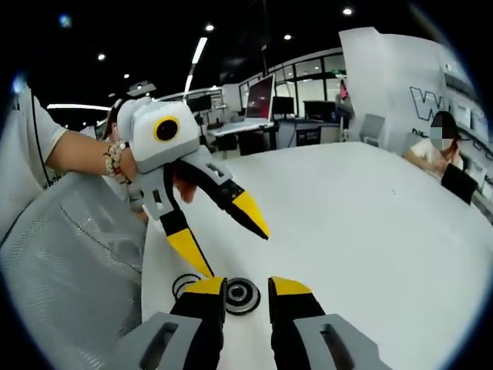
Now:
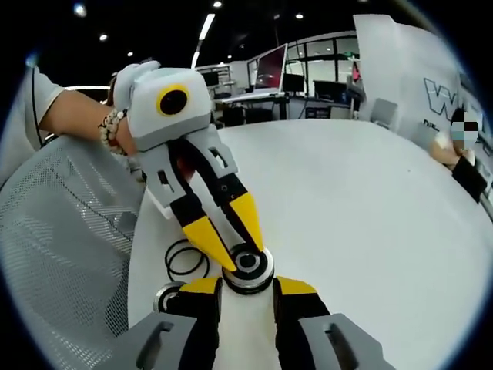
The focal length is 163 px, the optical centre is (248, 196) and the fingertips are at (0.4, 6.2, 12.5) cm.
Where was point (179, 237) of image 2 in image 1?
[183, 272]
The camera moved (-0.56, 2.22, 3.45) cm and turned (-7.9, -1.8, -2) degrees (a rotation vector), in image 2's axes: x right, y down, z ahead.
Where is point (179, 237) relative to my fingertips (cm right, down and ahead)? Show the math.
Match in image 1: (183, 272)
Lens distortion: too large to triangulate
Estimated depth: about 17.1 cm
Right of the camera: about -7.9 cm
Down from the camera: about 4.7 cm
Offset = (right, down, depth) - fingertips = (-7.9, 4.7, 17.1) - (0.4, 6.2, 12.5) = (-8.3, -1.5, 4.6) cm
Would closing now pinch that exact spot? no
